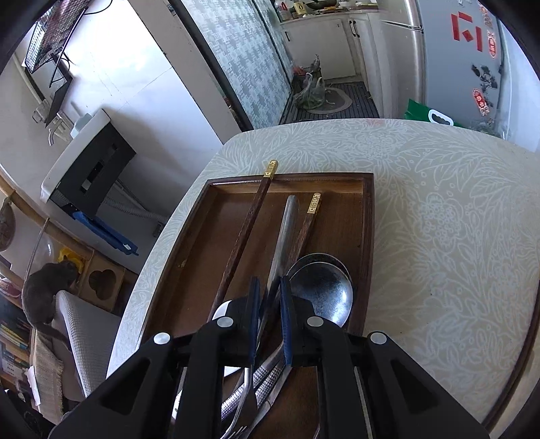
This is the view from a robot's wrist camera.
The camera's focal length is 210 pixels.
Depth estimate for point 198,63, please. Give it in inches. approx. 17.4 inches
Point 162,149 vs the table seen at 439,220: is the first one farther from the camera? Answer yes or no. yes
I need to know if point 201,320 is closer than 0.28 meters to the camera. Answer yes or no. yes
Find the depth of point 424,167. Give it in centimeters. approx. 16.8 centimeters
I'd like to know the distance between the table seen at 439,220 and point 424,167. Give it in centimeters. approx. 6.7 centimeters
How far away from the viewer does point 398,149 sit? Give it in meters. approx. 0.192 meters
